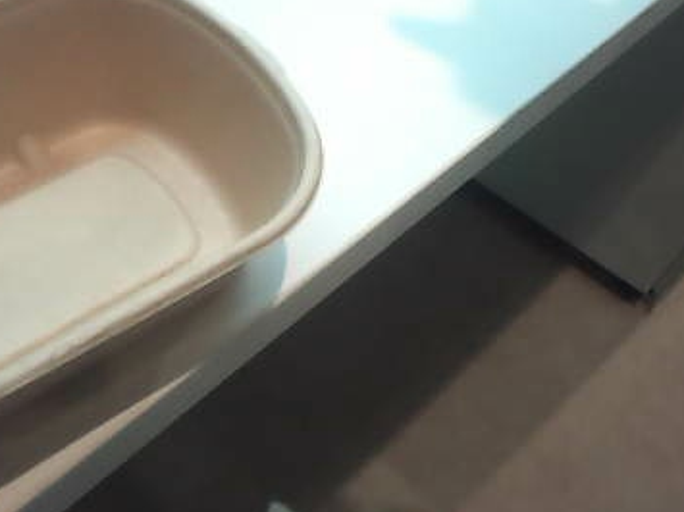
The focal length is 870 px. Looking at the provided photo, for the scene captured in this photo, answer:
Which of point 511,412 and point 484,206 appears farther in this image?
point 484,206

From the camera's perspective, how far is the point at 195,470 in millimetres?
992

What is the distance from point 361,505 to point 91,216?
0.792 meters

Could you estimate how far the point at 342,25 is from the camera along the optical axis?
34.0cm

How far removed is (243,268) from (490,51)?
0.143 meters

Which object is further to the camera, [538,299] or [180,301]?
[538,299]

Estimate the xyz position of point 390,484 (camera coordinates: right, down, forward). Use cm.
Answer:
(5.6, 26.7, 101.9)

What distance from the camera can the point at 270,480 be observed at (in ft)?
3.275

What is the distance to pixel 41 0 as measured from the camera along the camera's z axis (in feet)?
0.831

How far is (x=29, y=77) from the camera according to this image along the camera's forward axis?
266mm

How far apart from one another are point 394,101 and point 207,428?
76.7cm

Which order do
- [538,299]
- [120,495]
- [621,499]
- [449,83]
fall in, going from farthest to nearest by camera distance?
1. [538,299]
2. [621,499]
3. [120,495]
4. [449,83]

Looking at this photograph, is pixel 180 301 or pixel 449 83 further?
pixel 449 83

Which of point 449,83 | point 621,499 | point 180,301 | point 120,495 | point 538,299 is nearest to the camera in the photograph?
point 180,301

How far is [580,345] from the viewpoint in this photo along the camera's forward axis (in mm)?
1165

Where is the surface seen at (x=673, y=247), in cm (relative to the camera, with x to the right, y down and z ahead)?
(40.7, -1.1, 108.4)

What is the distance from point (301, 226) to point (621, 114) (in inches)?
31.58

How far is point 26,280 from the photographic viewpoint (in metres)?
0.256

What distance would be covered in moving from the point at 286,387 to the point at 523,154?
1.415 ft

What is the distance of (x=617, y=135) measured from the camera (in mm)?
1021

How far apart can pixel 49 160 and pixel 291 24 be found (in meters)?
0.110

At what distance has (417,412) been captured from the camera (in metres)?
1.074

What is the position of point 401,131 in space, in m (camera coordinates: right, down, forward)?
(0.021, -0.045, 0.313)
